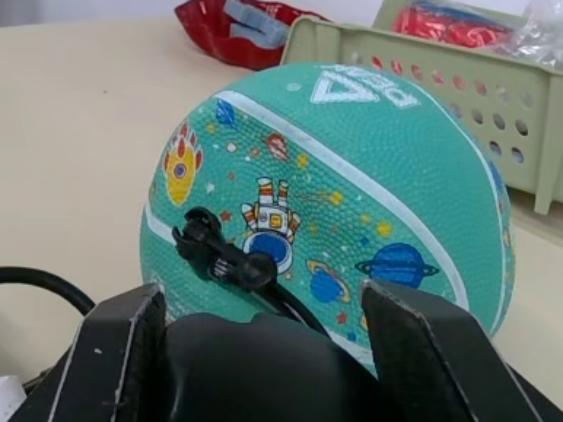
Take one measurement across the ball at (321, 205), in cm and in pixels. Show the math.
True size ~ 15.2 cm
Edges: (158, 167), (510, 250)
Size in the image = sqrt((510 - 158)**2 + (250 - 167)**2) = 362 px
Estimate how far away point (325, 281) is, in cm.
20.7
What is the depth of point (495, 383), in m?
0.06
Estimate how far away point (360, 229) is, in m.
0.20
